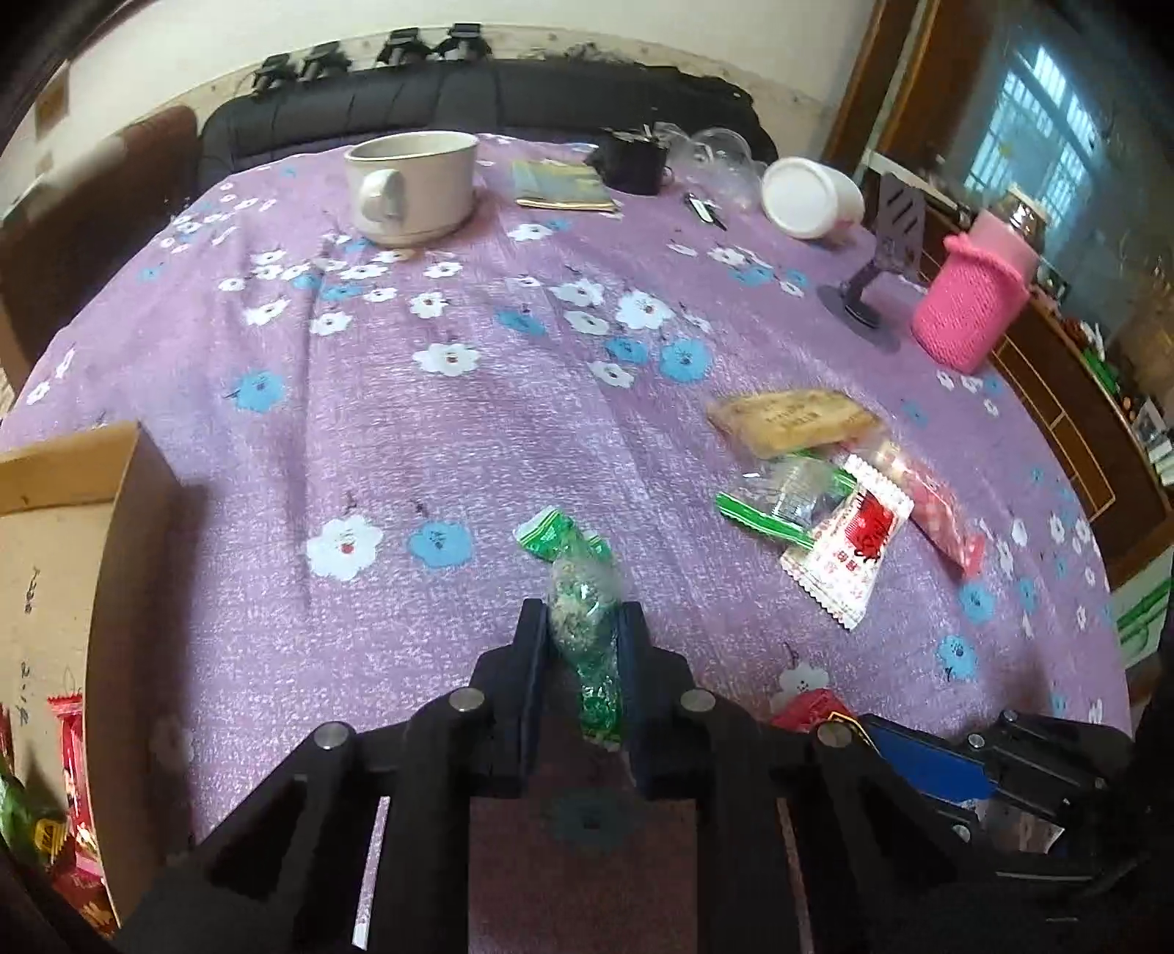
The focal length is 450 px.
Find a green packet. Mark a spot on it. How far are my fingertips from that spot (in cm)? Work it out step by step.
Where the fingertips would meet: pixel (580, 615), depth ≈ 13.1 cm
Green packet: pixel (548, 531), depth ≈ 13.6 cm
Ahead = object depth - fingertip depth = 13.6 - 13.1 = 0.5 cm
Right of the fingertips ≈ -1.0 cm
Down from the fingertips ≈ -2.5 cm
Distance = √(ahead² + right² + down²) = √(0.5² + (-1.0)² + (-2.5)²) = 2.7 cm
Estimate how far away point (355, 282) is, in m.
0.205
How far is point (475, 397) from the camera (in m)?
0.170
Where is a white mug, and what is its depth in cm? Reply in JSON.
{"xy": [409, 183], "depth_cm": 19.8}
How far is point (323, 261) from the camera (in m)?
0.216
